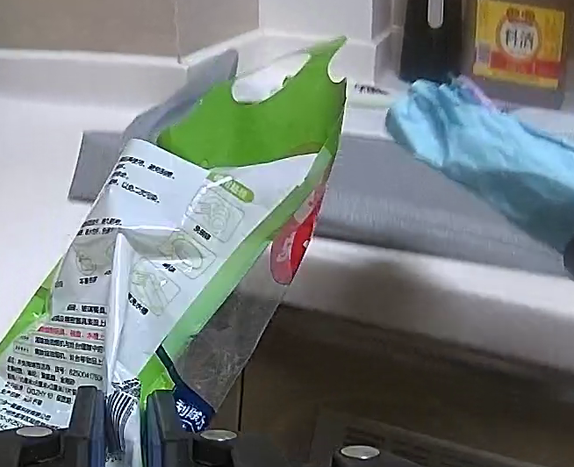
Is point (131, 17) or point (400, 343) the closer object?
point (400, 343)

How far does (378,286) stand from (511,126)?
14.8 centimetres

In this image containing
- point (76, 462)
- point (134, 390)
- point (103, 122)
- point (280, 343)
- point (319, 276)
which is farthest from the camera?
point (103, 122)

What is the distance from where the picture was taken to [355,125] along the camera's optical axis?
2.085ft

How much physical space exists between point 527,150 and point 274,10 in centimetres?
60.7

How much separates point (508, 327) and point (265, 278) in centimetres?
24.6

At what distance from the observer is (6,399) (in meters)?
0.15

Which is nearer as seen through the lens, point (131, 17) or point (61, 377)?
point (61, 377)

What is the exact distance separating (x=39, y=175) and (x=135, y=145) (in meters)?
0.35

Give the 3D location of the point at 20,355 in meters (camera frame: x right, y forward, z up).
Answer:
(-0.069, 0.159, -0.032)

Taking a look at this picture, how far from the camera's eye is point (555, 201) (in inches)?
10.55

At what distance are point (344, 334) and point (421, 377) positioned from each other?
6.2 cm

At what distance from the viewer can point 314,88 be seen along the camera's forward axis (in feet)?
0.66

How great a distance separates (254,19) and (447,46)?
251 millimetres

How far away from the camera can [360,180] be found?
0.48 metres

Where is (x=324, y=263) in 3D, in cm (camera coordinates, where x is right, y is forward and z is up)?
(2.3, 40.9, -1.9)

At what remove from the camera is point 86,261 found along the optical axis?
177 mm

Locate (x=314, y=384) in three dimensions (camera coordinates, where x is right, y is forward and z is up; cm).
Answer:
(2.3, 47.6, -11.0)

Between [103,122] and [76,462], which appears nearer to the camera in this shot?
[76,462]

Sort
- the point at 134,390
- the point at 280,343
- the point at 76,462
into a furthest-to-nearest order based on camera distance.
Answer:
1. the point at 280,343
2. the point at 134,390
3. the point at 76,462

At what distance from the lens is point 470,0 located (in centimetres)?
78.0

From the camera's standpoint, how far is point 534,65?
0.77 m

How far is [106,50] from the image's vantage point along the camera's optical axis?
66.2 centimetres
